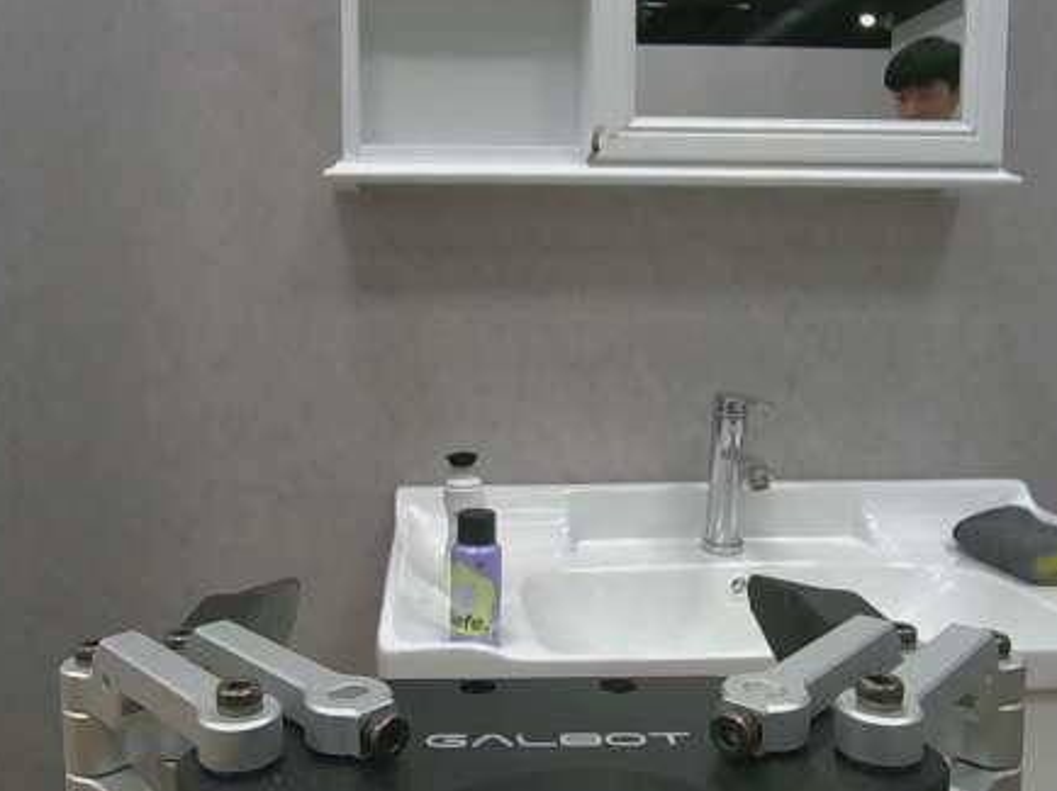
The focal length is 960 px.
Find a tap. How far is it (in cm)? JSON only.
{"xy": [734, 473], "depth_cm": 112.0}
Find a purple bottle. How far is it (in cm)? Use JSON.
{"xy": [473, 573], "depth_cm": 80.9}
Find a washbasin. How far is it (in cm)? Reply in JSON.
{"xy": [644, 612], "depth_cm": 108.0}
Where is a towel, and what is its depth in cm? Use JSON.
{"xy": [1028, 543], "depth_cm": 104.0}
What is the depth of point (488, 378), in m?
1.181
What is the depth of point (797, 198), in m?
1.182
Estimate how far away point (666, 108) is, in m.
1.086
